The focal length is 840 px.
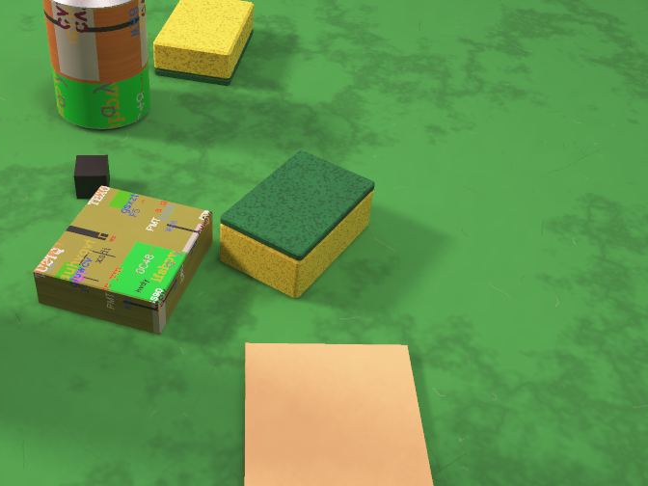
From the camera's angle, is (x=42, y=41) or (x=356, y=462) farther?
(x=42, y=41)

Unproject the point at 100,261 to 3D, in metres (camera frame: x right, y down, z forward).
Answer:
(-0.136, 0.011, 0.510)

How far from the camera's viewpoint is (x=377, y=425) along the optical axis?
0.47 meters

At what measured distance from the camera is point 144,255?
51.9 centimetres

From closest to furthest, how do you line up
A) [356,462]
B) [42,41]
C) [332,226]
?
[356,462] < [332,226] < [42,41]

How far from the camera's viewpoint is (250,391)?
1.557ft

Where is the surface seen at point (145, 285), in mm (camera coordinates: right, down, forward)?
(-106, 26, 498)

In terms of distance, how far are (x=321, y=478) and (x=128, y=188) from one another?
278 millimetres

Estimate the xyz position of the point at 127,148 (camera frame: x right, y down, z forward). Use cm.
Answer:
(-15.2, -7.3, 64.9)

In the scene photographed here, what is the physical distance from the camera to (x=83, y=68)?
2.047ft

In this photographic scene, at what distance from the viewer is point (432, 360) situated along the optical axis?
20.17 inches

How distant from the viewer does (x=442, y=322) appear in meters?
0.54

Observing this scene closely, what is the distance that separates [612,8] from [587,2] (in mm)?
28

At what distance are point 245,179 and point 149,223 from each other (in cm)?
11.1

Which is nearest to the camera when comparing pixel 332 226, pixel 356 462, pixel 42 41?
pixel 356 462

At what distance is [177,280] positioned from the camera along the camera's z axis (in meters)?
0.52

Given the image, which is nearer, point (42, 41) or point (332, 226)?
point (332, 226)

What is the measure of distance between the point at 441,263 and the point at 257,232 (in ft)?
0.44

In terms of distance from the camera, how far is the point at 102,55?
0.62 meters

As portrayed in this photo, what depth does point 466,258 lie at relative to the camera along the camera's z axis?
58.6cm

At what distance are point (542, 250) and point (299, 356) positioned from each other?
0.21 m

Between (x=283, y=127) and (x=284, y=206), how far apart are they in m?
0.16
